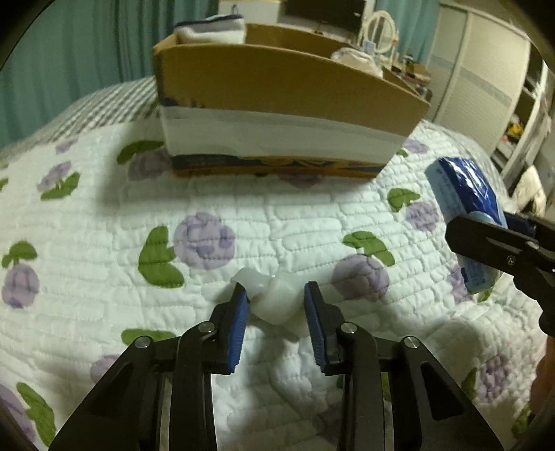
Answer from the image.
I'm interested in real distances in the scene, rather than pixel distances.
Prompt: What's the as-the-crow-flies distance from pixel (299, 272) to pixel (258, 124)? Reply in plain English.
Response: The straight-line distance between pixel (299, 272) and pixel (258, 124) is 4 inches.

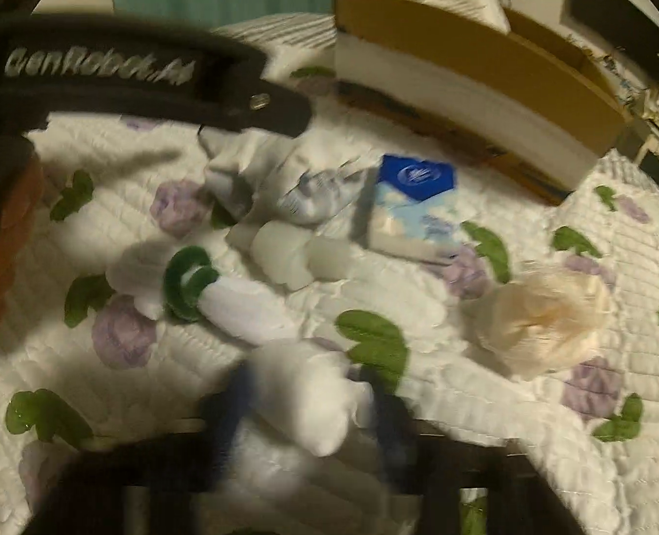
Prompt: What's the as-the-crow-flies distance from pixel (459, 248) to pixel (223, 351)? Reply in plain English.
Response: The straight-line distance between pixel (459, 248) and pixel (223, 351) is 5 inches.

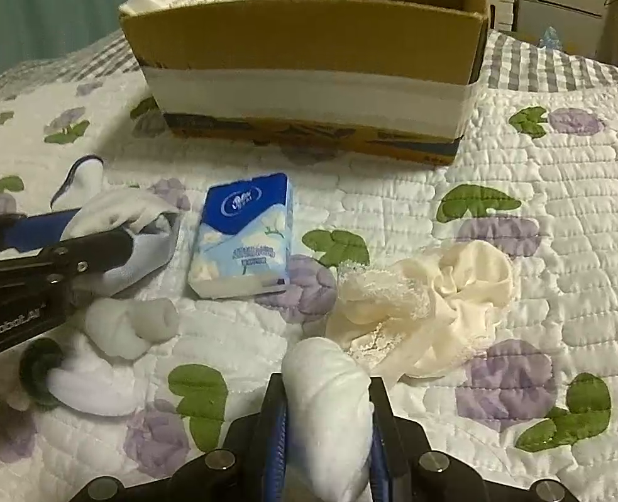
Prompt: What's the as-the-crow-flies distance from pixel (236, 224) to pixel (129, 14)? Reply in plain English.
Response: The straight-line distance between pixel (236, 224) and pixel (129, 14) is 6 inches.

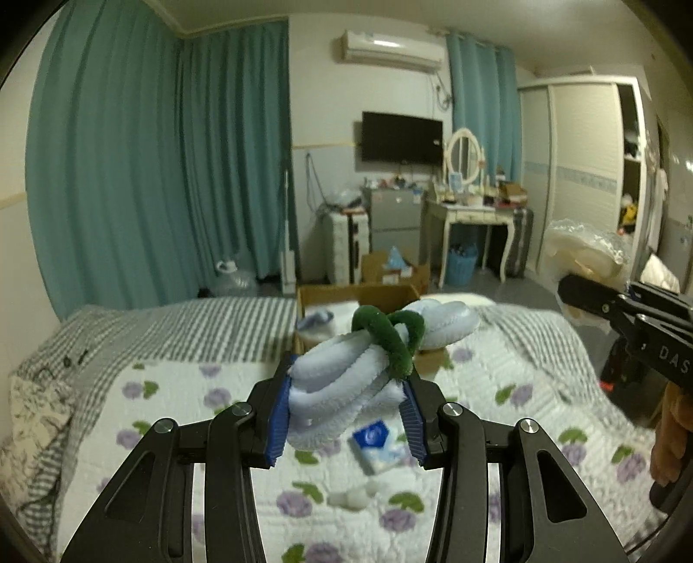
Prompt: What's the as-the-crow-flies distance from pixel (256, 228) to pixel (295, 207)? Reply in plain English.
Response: The straight-line distance between pixel (256, 228) and pixel (295, 207) is 15 inches.

